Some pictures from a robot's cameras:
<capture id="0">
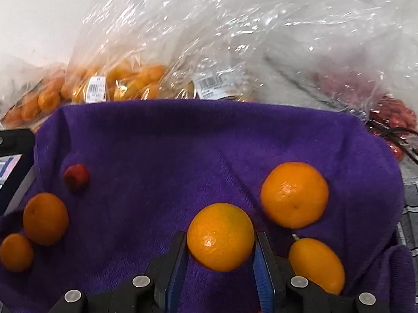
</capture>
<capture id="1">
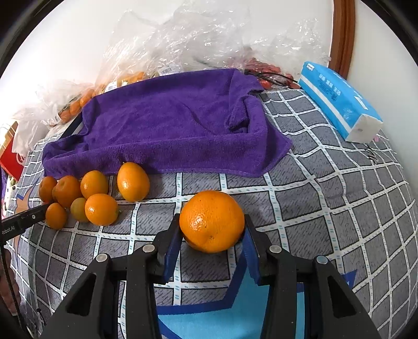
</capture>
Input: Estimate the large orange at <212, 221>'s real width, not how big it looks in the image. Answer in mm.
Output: 39
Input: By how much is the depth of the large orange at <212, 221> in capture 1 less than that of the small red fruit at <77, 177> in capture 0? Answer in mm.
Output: 79
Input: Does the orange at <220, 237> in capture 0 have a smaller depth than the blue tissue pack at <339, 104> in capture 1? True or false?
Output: True
